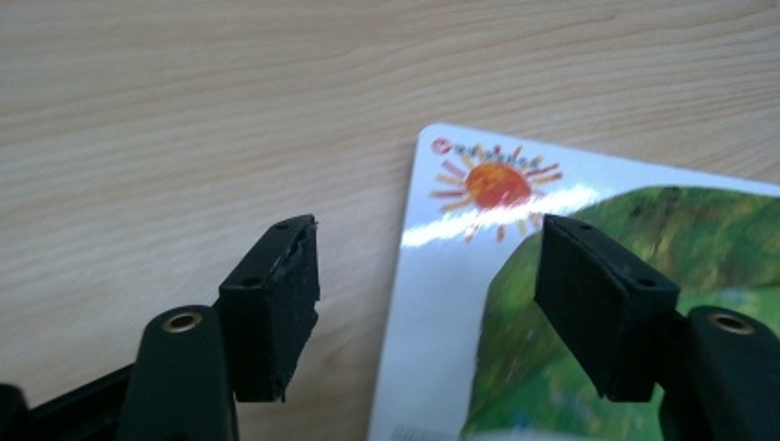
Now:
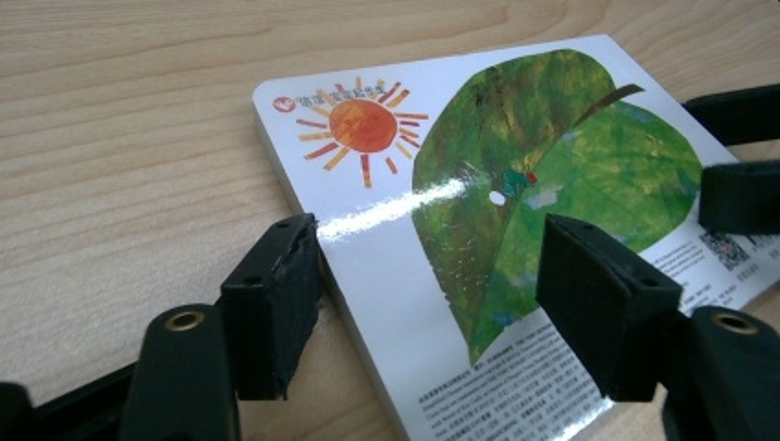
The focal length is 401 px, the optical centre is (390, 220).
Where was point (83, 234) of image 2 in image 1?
[573, 129]
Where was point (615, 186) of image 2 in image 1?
out of view
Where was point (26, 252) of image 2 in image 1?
[552, 135]
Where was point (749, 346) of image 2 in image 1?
on the gripper
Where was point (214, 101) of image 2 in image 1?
[603, 61]
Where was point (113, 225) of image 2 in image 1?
[585, 125]
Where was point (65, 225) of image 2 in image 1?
[562, 123]
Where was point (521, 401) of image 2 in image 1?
out of view
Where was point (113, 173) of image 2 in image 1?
[570, 99]
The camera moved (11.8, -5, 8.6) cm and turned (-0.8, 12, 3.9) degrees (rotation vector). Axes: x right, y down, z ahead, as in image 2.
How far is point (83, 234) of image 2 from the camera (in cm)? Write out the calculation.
Match in image 1: (573, 129)
Lens distortion: small
With the camera's turn undone = (573, 129) rotated by (0.8, -12, -3.9) degrees = (473, 121)
Shift in x = 473 − 83 = 390 px
Pixels from centre = 473 − 390 = 83 px
Depth = (focal length × move right − pixels from centre × move ahead) ÷ shift = (401 × 11.8 − 83 × 8.6) ÷ 390 = (4731.8 − 713.8) ÷ 390 = 4018 ÷ 390 = 10.3 cm
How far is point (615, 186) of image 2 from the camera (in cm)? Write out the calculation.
Match in image 1: out of view, so can't triangulate
Depth ≈ 13.6 cm
